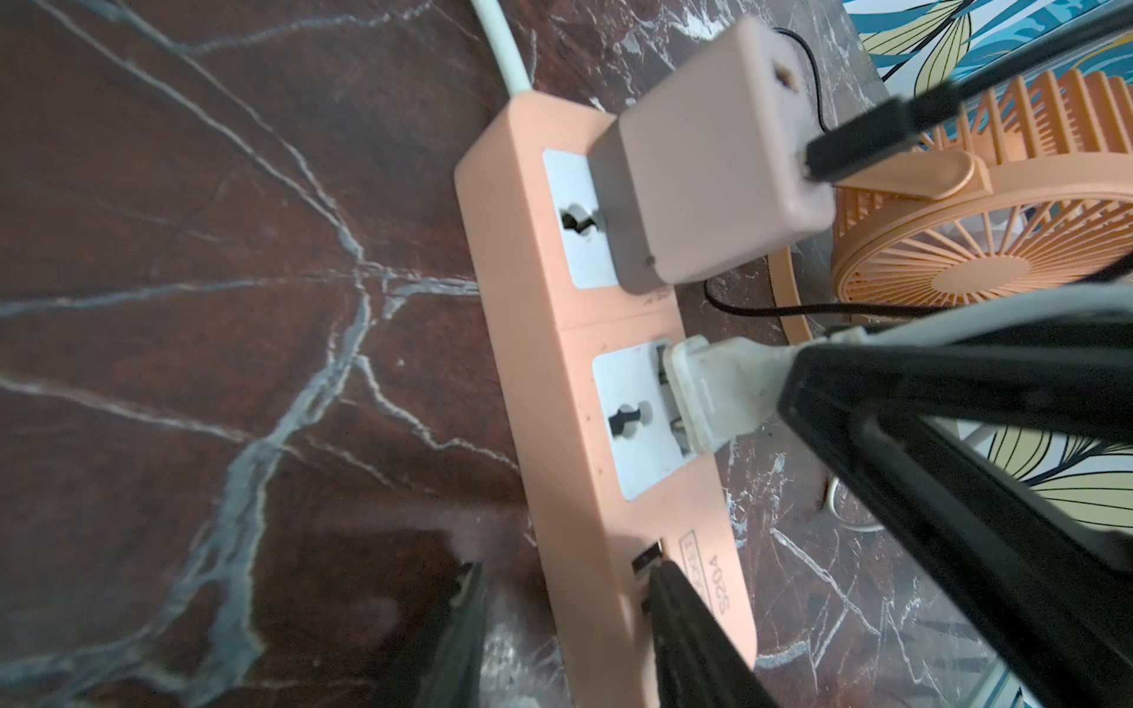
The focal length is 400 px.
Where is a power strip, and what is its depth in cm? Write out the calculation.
Location: (623, 495)
Endpoints: (534, 92), (646, 589)
Size in pixels = sqrt((646 - 534)**2 + (589 - 92)**2) = 509 px
True size ~ 11.6 cm
Depth = focal length * true size / size in pixels = 400 * 11.6 / 509 = 9.1 cm
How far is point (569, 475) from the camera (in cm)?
9.6
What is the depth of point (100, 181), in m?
0.071
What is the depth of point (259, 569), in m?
0.076
